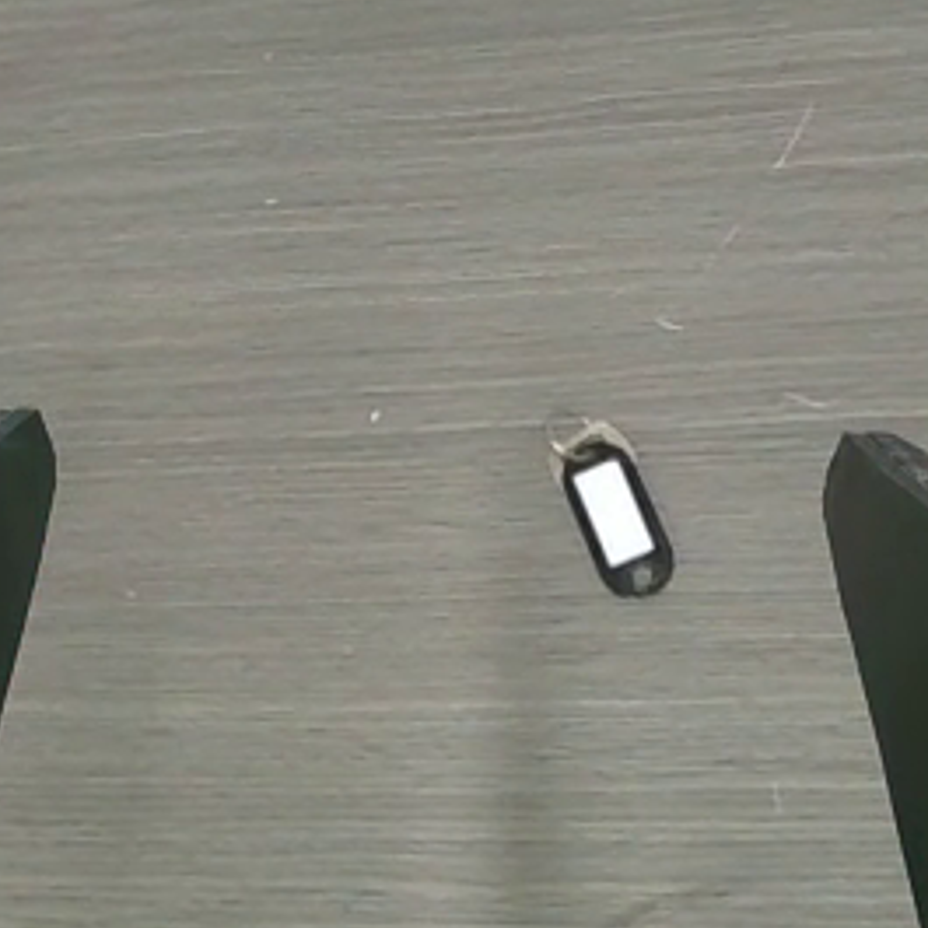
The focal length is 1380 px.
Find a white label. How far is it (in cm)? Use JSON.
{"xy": [607, 502], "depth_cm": 40.0}
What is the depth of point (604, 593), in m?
0.392
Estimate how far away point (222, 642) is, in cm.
40.1
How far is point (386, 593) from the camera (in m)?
0.401
